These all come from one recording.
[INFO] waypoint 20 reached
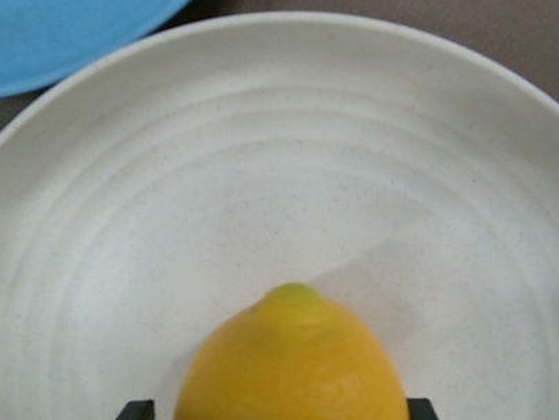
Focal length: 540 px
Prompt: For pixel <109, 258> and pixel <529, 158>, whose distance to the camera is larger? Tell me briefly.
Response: Probably pixel <109, 258>.

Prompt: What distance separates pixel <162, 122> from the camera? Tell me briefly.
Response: About 15.6 centimeters from the camera.

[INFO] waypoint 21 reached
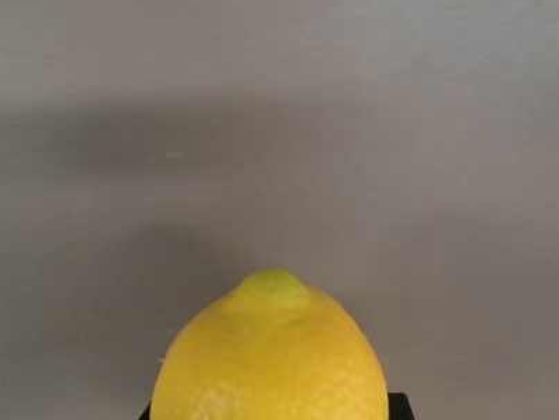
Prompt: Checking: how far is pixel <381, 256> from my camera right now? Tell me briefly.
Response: Maybe 23.7 centimeters.

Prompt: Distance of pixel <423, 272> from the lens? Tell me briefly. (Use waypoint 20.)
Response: Somewhere near 16.7 centimeters.

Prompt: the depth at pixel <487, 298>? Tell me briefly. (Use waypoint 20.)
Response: The depth is 16.5 centimeters.

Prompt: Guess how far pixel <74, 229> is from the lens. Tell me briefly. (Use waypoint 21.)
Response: Roughly 24.1 centimeters.

